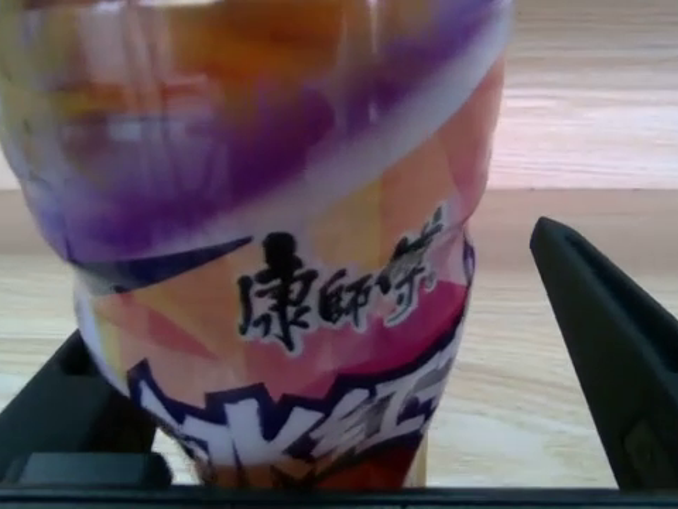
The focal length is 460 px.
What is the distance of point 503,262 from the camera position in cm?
29.8

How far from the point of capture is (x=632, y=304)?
0.09m

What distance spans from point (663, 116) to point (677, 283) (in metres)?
0.14

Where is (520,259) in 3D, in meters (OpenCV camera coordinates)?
(0.115, 0.003, 0.298)

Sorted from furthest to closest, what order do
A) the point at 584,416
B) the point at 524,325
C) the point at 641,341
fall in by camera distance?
the point at 524,325
the point at 584,416
the point at 641,341

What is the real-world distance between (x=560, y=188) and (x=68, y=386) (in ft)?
1.26

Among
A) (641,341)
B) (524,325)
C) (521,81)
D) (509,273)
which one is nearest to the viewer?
(641,341)

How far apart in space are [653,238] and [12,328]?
41.3 centimetres

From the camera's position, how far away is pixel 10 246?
0.37 m

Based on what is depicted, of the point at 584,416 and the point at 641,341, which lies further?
the point at 584,416

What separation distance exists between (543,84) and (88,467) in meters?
0.37

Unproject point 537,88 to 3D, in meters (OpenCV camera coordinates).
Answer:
(0.146, -0.123, 0.344)

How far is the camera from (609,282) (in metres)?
0.10

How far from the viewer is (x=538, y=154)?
14.58 inches

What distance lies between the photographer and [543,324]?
0.812 ft

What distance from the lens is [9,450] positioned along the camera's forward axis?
66mm

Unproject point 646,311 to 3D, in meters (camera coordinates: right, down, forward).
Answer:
(0.059, 0.011, 0.089)

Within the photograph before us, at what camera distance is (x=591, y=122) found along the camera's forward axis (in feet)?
1.15

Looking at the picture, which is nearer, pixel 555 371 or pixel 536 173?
pixel 555 371

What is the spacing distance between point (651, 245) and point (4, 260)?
1.516 feet

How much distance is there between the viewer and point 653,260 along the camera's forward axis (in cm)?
29.0
